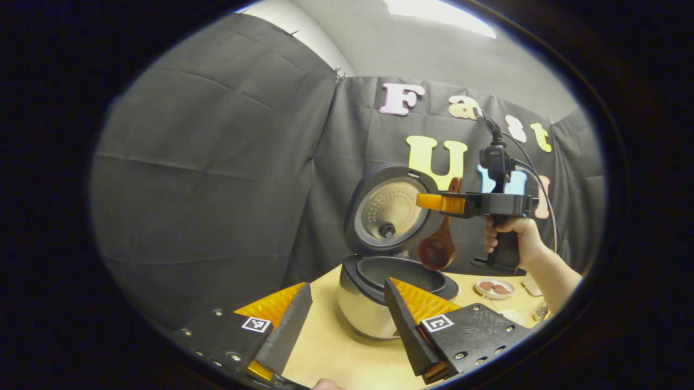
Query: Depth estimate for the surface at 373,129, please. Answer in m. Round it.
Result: Around 1.05 m.
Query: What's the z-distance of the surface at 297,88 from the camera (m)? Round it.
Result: The depth is 0.85 m.
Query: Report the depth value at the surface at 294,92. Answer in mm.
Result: 831 mm or so.
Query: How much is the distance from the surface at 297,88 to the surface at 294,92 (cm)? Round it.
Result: Roughly 6 cm.
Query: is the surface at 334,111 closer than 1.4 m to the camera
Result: yes
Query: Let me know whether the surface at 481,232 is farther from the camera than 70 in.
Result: no
